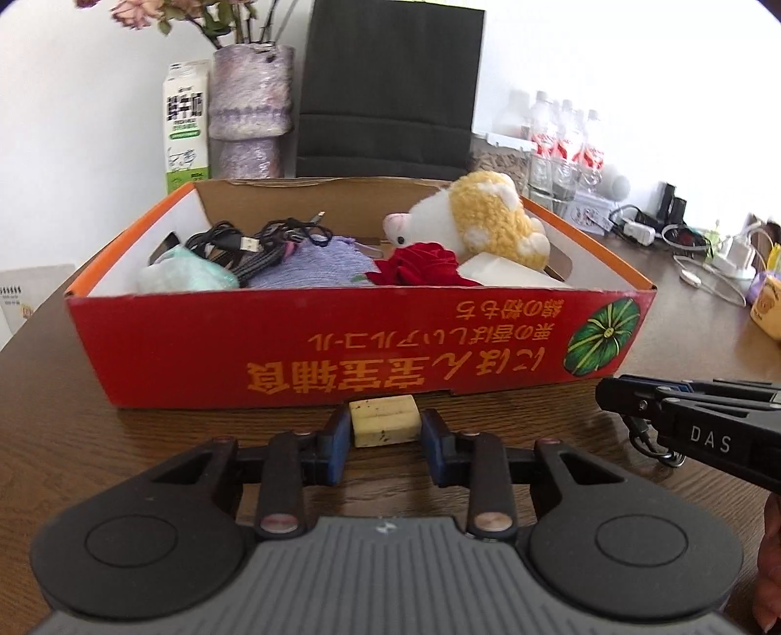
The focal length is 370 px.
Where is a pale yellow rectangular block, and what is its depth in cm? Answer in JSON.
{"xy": [389, 419], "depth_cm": 15.2}
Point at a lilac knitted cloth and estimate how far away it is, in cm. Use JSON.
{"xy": [332, 265], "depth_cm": 24.4}
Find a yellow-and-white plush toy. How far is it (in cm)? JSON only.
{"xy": [473, 217], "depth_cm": 25.5}
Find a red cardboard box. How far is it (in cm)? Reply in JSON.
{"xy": [245, 347], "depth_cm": 14.7}
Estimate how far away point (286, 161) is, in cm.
53.5
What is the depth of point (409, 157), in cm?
49.8
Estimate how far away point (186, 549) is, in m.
0.045
